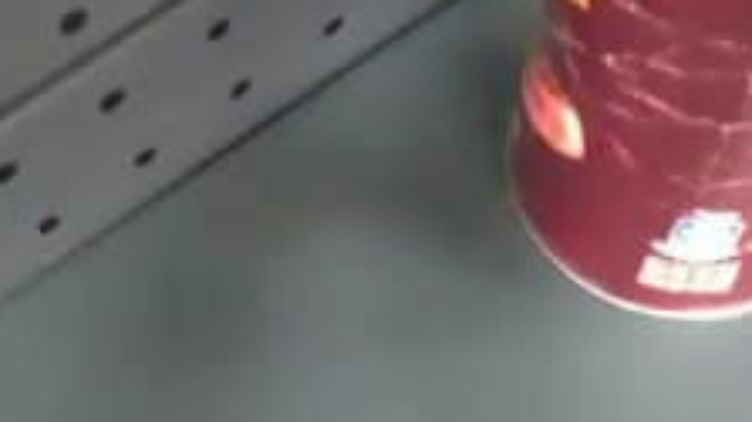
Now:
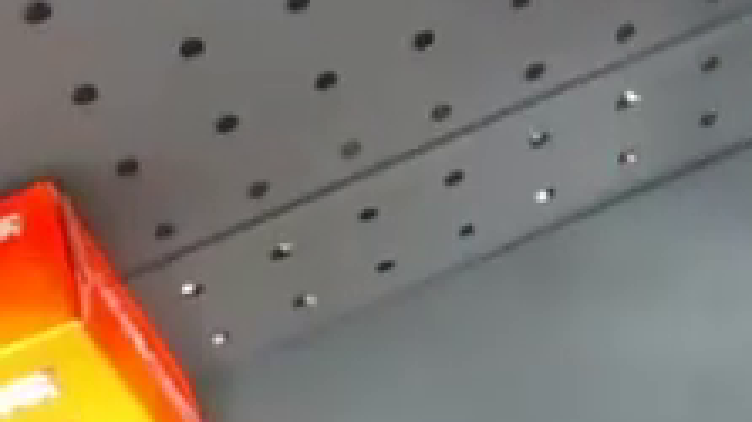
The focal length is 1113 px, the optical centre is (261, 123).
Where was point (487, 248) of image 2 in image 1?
[177, 172]
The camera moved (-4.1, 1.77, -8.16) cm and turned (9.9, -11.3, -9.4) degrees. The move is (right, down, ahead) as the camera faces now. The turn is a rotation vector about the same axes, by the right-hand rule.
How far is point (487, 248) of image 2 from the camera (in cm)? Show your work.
Match in image 1: (177, 172)
Lens distortion: small
With the camera's turn undone = (177, 172) rotated by (-9.9, 11.3, 9.4) degrees = (374, 372)
Parallax in y = 372 − 248 = 124 px
Pixels from centre = 372 − 123 = 249 px
Depth = (focal length × move down − pixels from centre × move ahead) ÷ parallax = (1113 × 1.77 − 249 × (-8.16)) ÷ 124 = (1970.01 − (-2031.84)) ÷ 124 = 4001.85 ÷ 124 = 32.3 cm
